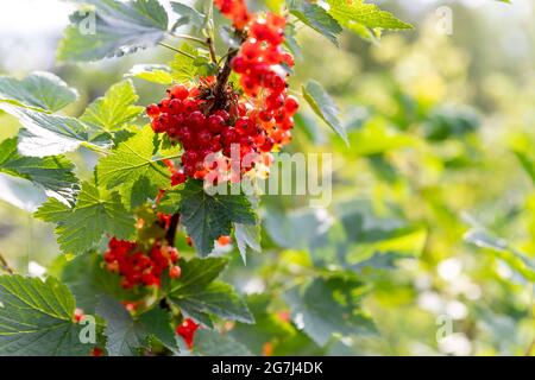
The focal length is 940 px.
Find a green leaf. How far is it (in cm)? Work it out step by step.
Pixel: (328, 309)
Endpoints: (284, 298), (372, 323)
Apparent span = sqrt((372 - 284)^2 + (323 - 298)^2) = 91 px
Physical span: about 6.0 cm
Distance = focal length * physical span / apparent span = 940 * 6.0 / 91 = 62.0 cm
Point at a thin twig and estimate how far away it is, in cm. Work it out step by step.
Pixel: (225, 75)
Endpoints: (214, 108), (239, 32)
Apparent span = sqrt((239 - 214)^2 + (108 - 32)^2) = 80 px
Physical span: about 3.9 cm
Distance = focal length * physical span / apparent span = 940 * 3.9 / 80 = 45.8 cm
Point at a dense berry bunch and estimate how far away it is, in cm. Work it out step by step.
Pixel: (230, 112)
Endpoints: (180, 183), (282, 17)
Apparent span = sqrt((282 - 180)^2 + (183 - 17)^2) = 195 px
Physical span: about 9.4 cm
Distance = focal length * physical span / apparent span = 940 * 9.4 / 195 = 45.3 cm
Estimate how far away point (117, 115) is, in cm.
50.0
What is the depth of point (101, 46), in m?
0.406
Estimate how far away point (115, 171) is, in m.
0.464
